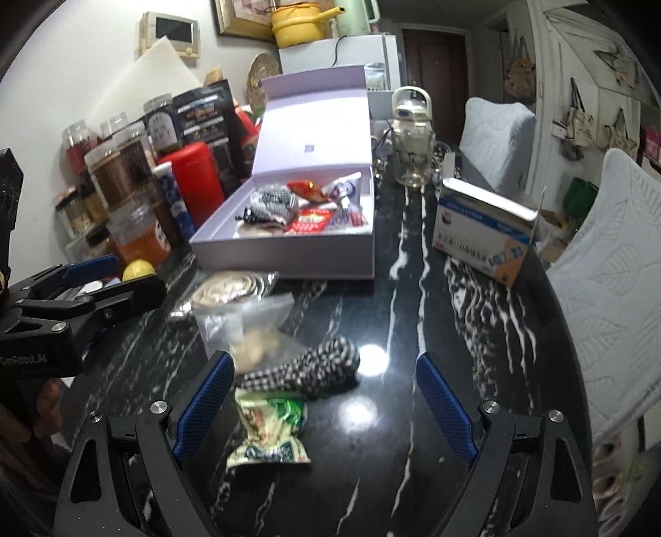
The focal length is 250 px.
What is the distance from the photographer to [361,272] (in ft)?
0.903

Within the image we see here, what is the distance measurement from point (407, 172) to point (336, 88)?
0.248m

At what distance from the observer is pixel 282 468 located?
0.145 metres

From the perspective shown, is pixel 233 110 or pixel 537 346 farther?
pixel 233 110

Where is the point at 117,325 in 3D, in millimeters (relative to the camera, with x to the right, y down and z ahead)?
(-297, 63, 270)

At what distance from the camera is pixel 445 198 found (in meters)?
0.256

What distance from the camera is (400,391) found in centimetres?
18.0

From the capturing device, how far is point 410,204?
402 mm

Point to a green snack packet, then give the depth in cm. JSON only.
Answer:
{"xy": [269, 430], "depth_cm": 15.7}

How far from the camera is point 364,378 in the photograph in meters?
0.194

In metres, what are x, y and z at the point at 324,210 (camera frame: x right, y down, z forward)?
(-0.001, -0.112, 0.393)

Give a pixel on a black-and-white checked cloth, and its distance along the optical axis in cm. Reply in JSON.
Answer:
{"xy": [314, 366], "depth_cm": 17.9}

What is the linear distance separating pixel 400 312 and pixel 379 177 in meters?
0.376

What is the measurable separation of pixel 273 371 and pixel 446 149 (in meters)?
0.826

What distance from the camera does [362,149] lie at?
403mm

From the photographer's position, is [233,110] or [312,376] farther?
[233,110]

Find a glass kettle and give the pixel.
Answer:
(411,136)

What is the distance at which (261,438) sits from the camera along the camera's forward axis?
153 mm

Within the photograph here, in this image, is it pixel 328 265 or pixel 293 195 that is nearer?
pixel 328 265

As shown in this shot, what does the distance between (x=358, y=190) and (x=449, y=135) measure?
3.811 meters

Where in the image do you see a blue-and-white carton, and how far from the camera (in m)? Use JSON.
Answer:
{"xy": [483, 236], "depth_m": 0.236}
